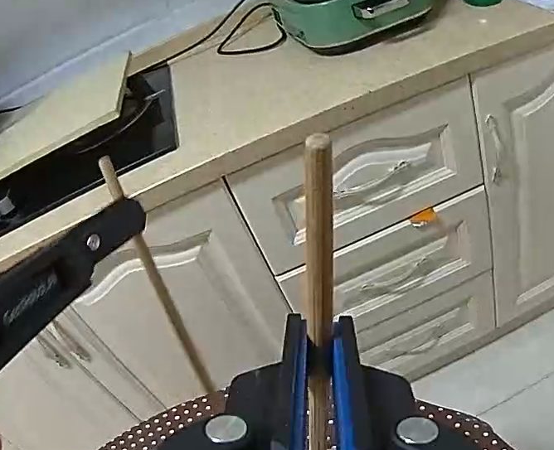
The spot at (x=484, y=82) and the spot at (x=31, y=408) differ in depth, and the closer of them is the spot at (x=484, y=82).
The spot at (x=461, y=324) and the spot at (x=143, y=179) sit about 0.75 meters from each other.
Ranking the spot at (x=461, y=324) and the spot at (x=143, y=179) by depth, the farther comes out as the spot at (x=461, y=324).
Between the spot at (x=542, y=410) and the spot at (x=55, y=172), the greater distance from the camera belongs to the spot at (x=542, y=410).
